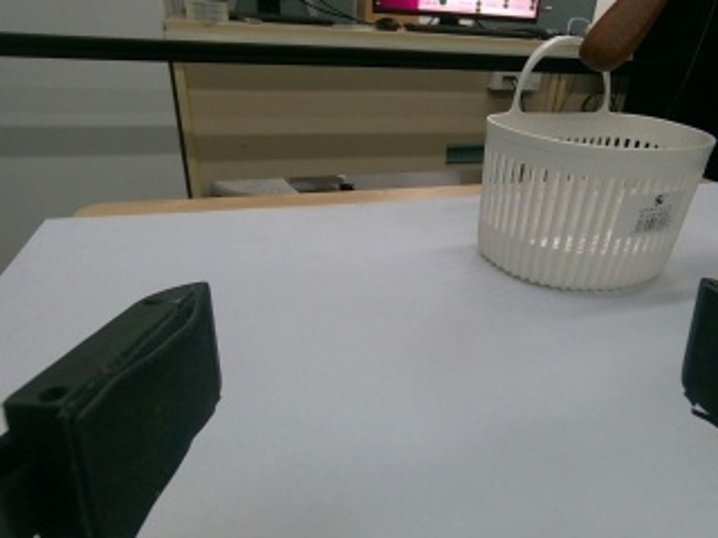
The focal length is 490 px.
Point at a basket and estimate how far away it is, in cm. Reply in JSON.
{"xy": [593, 173], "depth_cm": 28.8}
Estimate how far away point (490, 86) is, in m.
1.53
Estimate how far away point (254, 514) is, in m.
0.17
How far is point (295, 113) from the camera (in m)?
1.38
